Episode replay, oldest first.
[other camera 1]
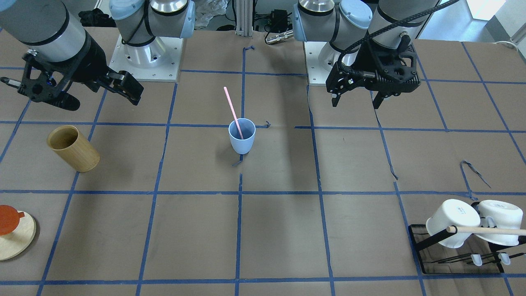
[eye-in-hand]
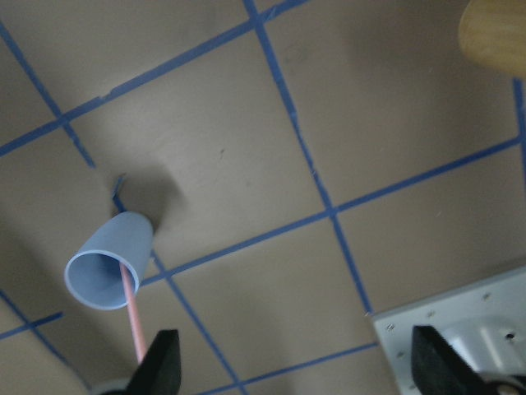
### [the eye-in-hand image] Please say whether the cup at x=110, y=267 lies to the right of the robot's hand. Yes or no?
No

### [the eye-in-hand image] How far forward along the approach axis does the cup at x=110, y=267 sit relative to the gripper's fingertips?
10.9 in.

